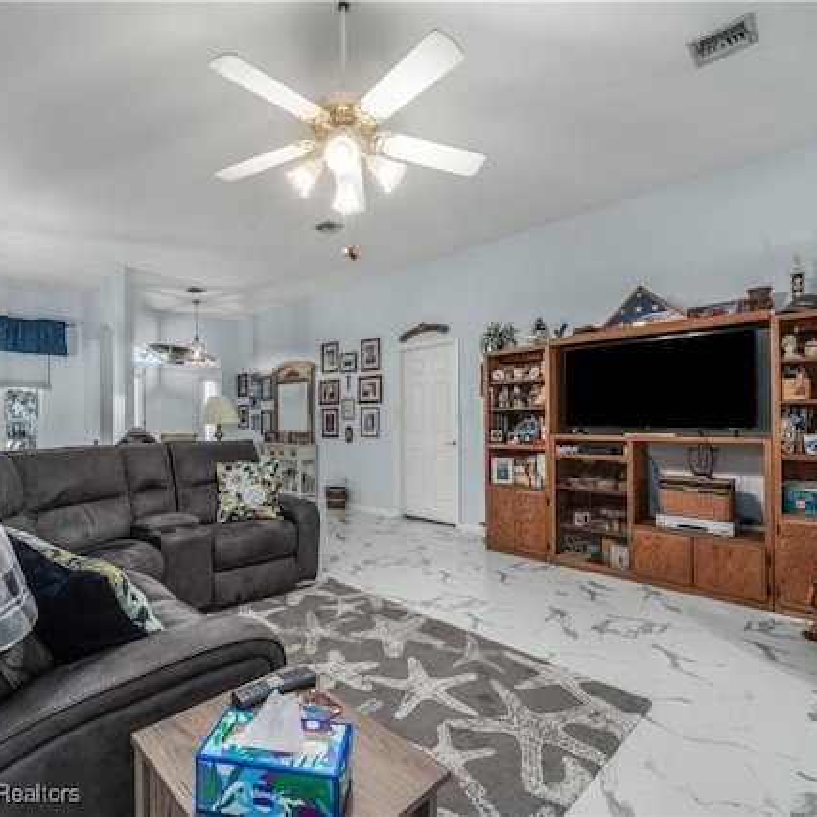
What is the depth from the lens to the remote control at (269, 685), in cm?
113.0
